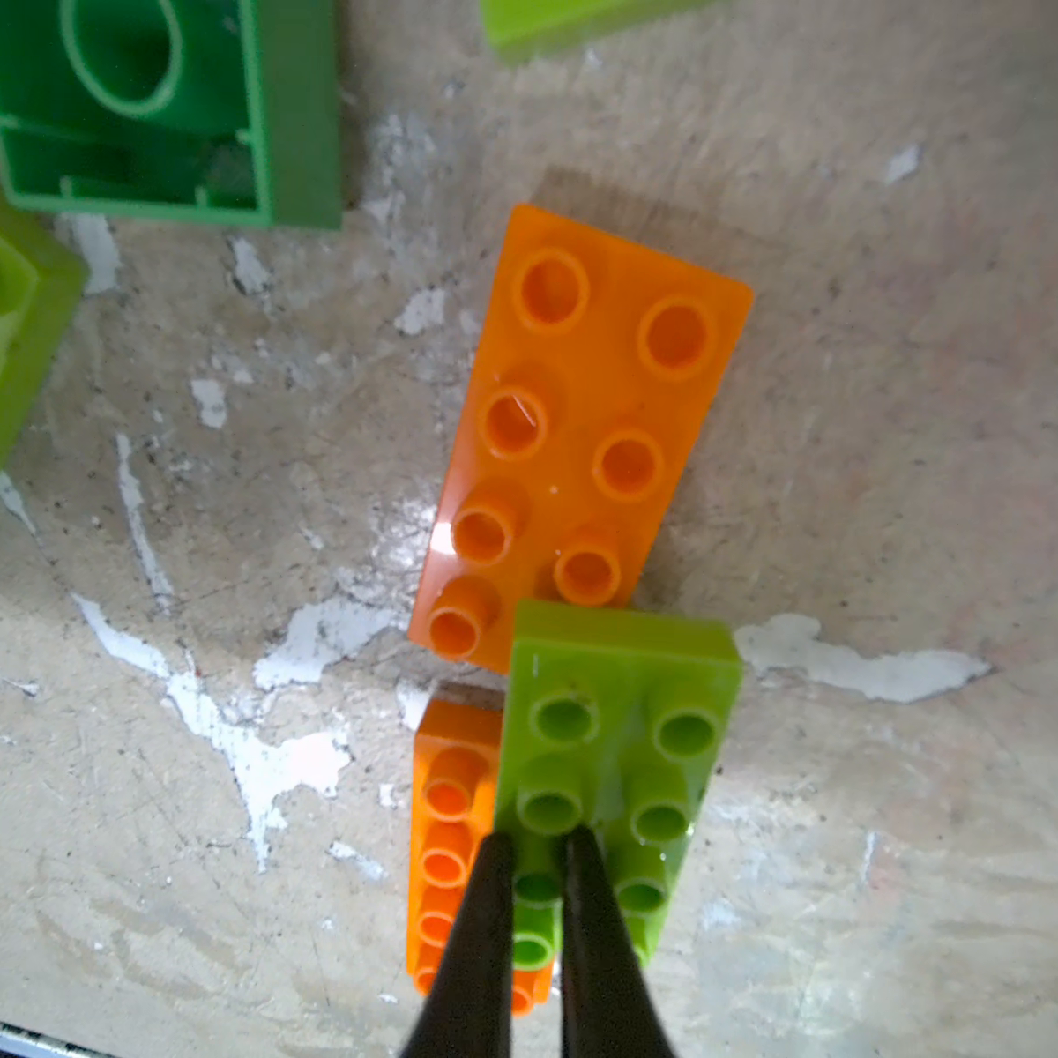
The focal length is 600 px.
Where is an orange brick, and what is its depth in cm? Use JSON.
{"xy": [612, 324], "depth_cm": 7.5}
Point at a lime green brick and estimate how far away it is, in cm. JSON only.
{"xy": [623, 685], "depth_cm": 8.2}
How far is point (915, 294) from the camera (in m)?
0.079
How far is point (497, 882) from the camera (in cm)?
8.1
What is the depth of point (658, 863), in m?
0.092
